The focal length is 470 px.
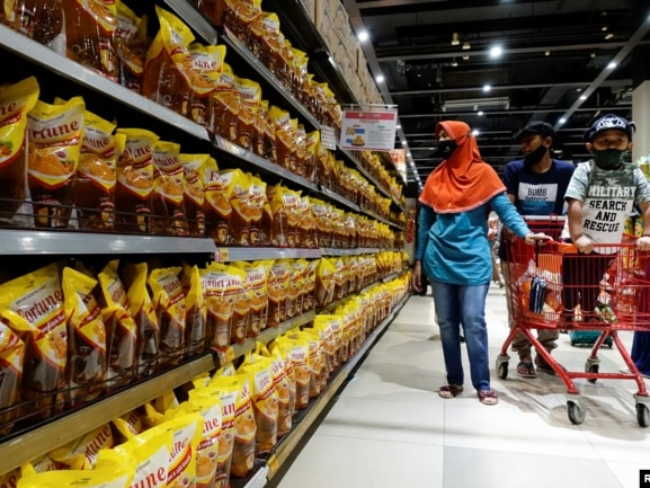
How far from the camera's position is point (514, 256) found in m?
2.89

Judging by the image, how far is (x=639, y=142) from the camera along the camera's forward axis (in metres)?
7.67

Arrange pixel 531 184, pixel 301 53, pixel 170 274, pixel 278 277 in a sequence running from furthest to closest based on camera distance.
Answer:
1. pixel 531 184
2. pixel 301 53
3. pixel 278 277
4. pixel 170 274

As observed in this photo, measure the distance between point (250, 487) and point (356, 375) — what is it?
205 centimetres

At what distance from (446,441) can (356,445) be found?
437 millimetres

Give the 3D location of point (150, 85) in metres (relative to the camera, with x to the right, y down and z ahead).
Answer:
(-0.50, -0.45, 1.35)

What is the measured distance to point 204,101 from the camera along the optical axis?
1.56 meters

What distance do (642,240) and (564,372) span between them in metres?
0.79

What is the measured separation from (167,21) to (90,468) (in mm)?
1164

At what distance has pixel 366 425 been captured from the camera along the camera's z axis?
2.45 metres

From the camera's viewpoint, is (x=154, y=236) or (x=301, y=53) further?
(x=301, y=53)

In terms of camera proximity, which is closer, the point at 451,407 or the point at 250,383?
the point at 250,383

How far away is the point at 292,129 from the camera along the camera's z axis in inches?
99.4

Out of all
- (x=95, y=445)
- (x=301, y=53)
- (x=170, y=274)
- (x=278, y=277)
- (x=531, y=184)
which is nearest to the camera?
(x=95, y=445)

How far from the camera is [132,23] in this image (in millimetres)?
1357

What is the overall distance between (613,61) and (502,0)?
2981 millimetres

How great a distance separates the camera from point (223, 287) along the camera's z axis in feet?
5.37

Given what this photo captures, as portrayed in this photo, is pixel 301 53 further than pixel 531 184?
No

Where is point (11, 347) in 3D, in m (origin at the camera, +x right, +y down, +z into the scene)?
(-0.56, 0.19, 0.84)

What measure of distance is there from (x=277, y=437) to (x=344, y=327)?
45.6 inches

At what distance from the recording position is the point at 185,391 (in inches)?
62.8

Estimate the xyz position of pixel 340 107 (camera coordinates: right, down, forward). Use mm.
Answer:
(131, -1140, 3943)

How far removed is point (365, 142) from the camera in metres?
3.39
